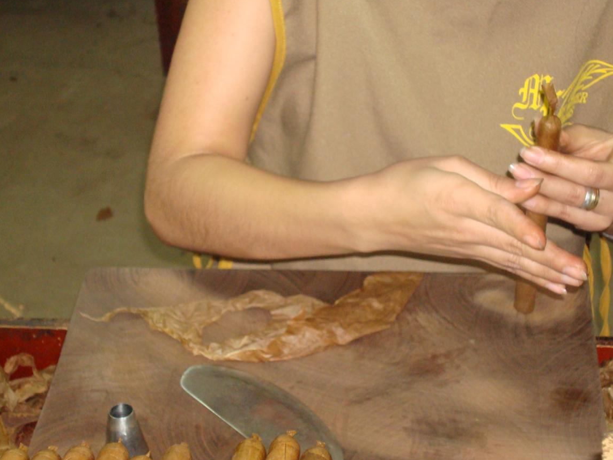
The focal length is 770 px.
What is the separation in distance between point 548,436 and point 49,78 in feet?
9.88

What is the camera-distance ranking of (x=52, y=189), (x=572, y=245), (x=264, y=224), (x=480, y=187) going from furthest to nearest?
1. (x=52, y=189)
2. (x=572, y=245)
3. (x=264, y=224)
4. (x=480, y=187)

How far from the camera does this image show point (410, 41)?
0.98m

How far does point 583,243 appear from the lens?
3.75 ft

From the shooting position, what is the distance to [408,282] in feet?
3.23

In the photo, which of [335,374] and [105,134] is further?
[105,134]

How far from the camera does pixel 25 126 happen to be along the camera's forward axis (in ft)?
9.97

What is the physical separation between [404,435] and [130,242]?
185 cm

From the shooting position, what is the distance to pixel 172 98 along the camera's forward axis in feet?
3.15

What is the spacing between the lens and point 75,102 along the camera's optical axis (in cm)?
319

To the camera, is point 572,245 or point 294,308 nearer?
point 294,308

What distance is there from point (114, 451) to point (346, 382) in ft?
0.88

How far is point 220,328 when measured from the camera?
0.93 meters

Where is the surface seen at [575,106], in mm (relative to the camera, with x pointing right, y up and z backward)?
(376, 172, -1073)

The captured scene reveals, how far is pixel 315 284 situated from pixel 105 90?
2512mm

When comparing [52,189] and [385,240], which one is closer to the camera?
[385,240]

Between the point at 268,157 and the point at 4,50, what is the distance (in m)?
2.84

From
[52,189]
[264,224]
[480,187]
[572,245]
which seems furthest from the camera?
[52,189]

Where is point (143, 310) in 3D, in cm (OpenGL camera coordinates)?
(-20, -10, -94)

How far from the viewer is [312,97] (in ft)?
3.38

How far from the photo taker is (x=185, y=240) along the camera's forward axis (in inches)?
39.4

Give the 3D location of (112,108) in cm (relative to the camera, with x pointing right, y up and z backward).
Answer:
(-80, 50, -314)

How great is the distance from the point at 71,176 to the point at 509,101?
2125mm
